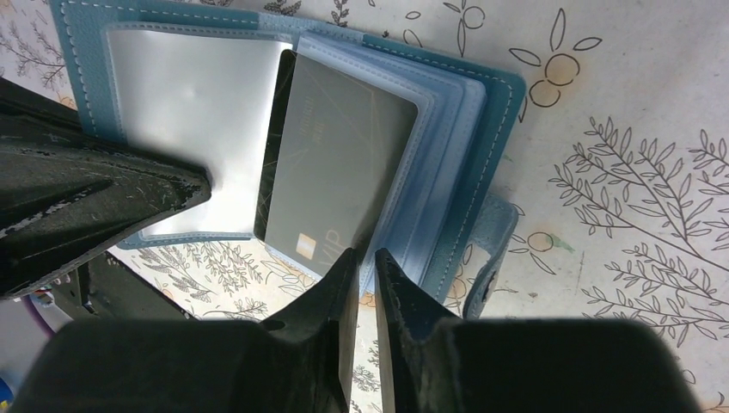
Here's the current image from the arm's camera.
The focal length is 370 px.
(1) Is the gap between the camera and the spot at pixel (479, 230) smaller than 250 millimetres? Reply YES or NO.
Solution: YES.
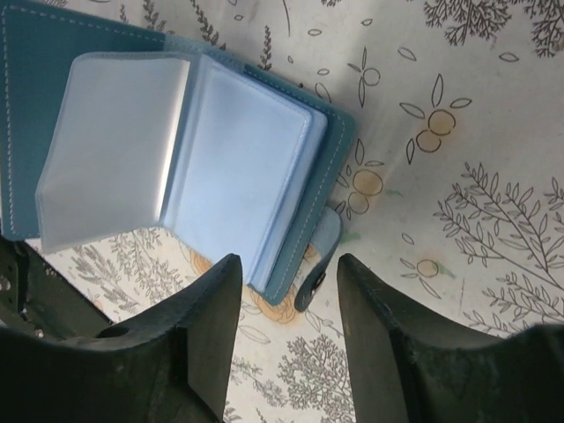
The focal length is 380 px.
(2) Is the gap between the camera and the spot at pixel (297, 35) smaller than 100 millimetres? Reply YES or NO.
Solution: NO.
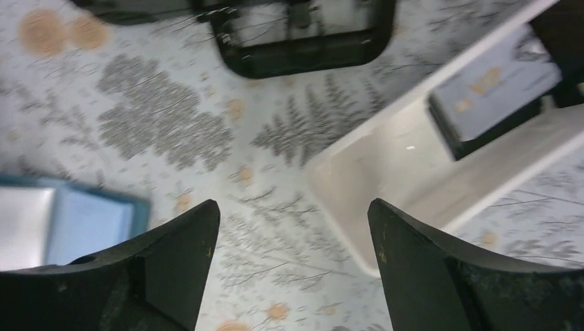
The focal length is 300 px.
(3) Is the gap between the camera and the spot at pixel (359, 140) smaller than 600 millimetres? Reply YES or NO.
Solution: YES.
